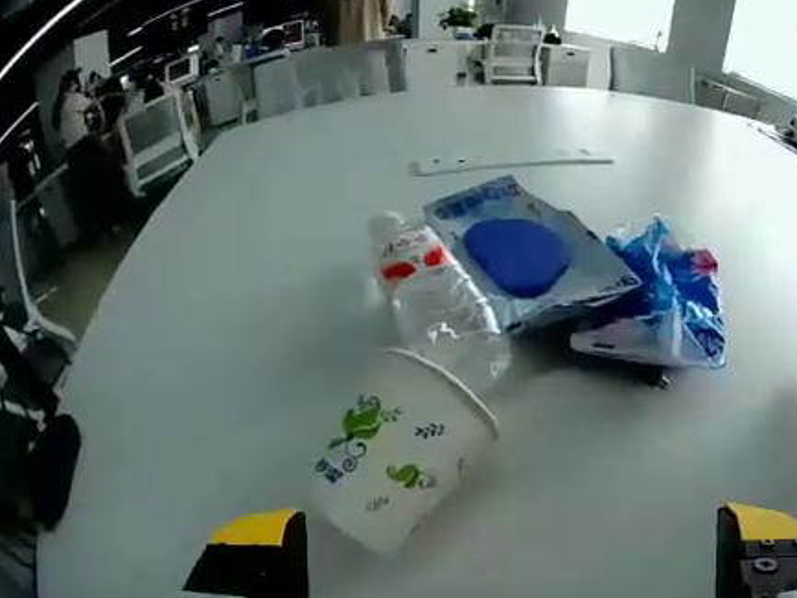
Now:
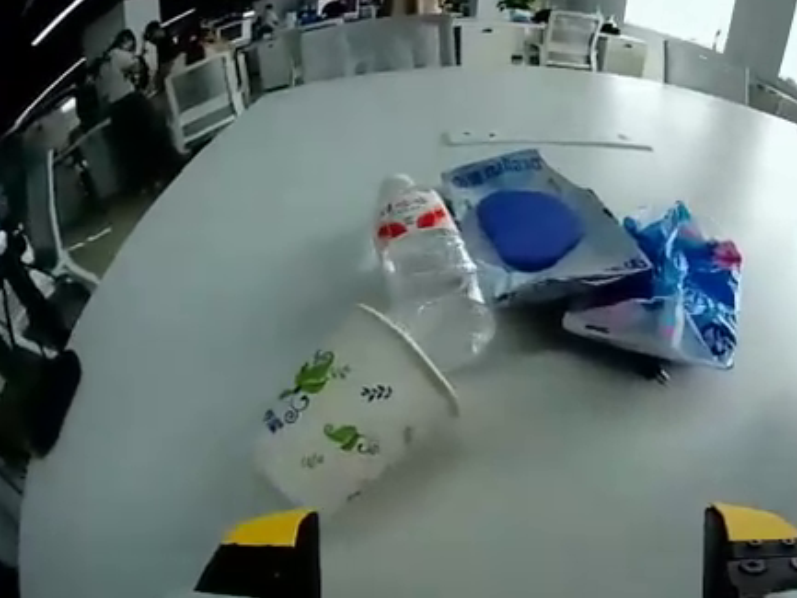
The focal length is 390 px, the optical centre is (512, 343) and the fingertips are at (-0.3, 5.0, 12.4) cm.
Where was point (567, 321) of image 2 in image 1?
[574, 341]
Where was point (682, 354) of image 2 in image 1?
[681, 360]
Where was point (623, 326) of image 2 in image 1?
[627, 342]
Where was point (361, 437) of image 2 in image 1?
[421, 473]
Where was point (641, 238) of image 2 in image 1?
[626, 255]
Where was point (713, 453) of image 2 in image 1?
[716, 451]
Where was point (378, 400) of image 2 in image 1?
[432, 437]
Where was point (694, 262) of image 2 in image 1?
[676, 272]
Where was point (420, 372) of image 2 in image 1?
[465, 406]
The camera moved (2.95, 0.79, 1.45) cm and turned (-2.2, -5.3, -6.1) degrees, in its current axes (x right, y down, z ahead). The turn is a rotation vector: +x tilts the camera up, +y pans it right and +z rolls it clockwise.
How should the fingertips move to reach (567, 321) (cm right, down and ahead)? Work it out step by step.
In image 1: (574, 341)
Lens distortion: small
Without the rotation = (574, 341) rotated by (2.2, 5.3, 6.1) degrees = (612, 335)
Disparity in x = 612 - 567 = 45 px
Pixels from centre = 612 - 512 = 100 px
Depth = (focal length × move right - pixels from centre × move ahead) / disparity = (390 × 2.95 - 100 × 1.45) / 45 = (1150.5 - 145) / 45 = 1005.5 / 45 = 22.3 cm
Right of the camera = (x - centre x) × depth / focal length = (567 - 512) × 22.3 / 390 = 3.1 cm
Down from the camera = (y - centre y) × depth / focal length = (321 - 343) × 22.3 / 390 = -1.3 cm
Offset = (right, down, depth) - fingertips = (3.1, -1.3, 22.3) - (-0.3, 5.0, 12.4) = (3.4, -6.3, 9.9) cm
Between the fingers? no
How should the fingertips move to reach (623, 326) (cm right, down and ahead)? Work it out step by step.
In image 1: (627, 342)
Lens distortion: small
Without the rotation = (627, 342) rotated by (2.2, 5.3, 6.1) degrees = (668, 341)
Disparity in x = 668 - 623 = 45 px
Pixels from centre = 668 - 512 = 156 px
Depth = (focal length × move right - pixels from centre × move ahead) / disparity = (390 × 2.95 - 156 × 1.45) / 45 = (1150.5 - 226.2) / 45 = 924.3 / 45 = 20.5 cm
Right of the camera ≈ 6.0 cm
Down from the camera ≈ -0.9 cm
Offset = (right, down, depth) - fingertips = (6.0, -0.9, 20.5) - (-0.3, 5.0, 12.4) = (6.3, -5.9, 8.1) cm
Between the fingers? no
